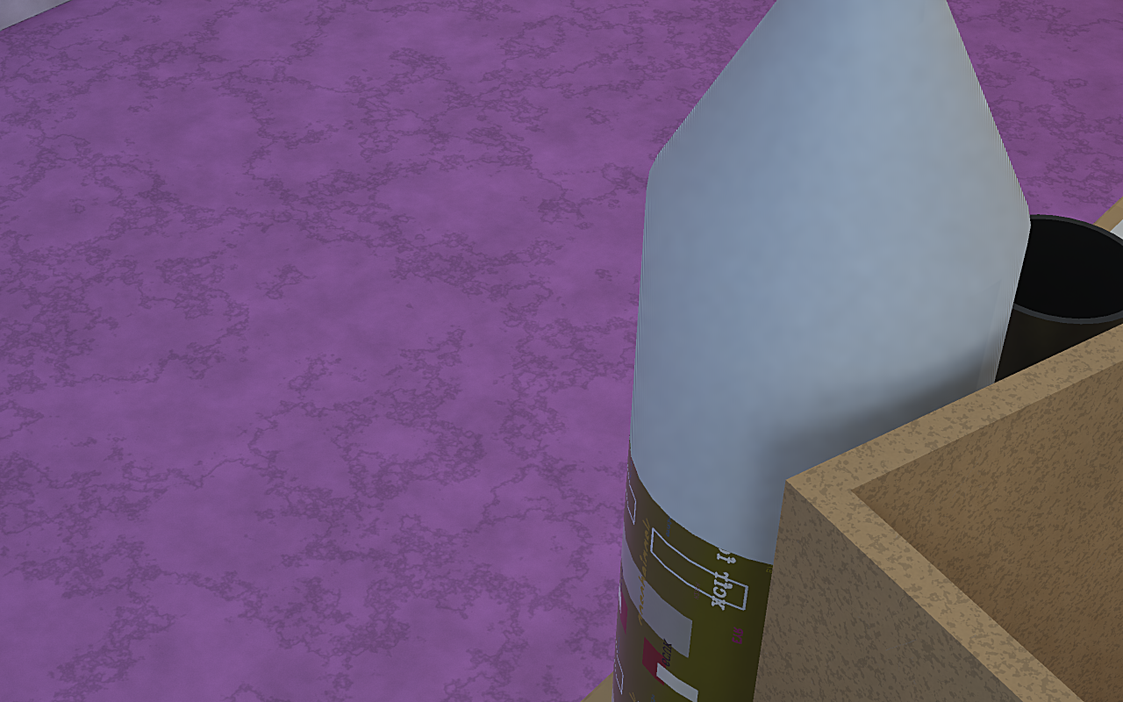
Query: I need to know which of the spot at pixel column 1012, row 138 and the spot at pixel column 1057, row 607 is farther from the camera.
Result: The spot at pixel column 1012, row 138
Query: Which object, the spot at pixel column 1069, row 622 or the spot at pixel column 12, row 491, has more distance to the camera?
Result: The spot at pixel column 12, row 491
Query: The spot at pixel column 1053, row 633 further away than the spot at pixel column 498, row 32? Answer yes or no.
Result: No
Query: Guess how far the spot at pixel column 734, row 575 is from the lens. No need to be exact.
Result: 43 centimeters
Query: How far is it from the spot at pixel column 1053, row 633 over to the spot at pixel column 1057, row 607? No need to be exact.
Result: 1 centimeter
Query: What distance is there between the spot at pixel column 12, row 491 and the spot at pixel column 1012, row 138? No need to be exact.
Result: 125 centimeters
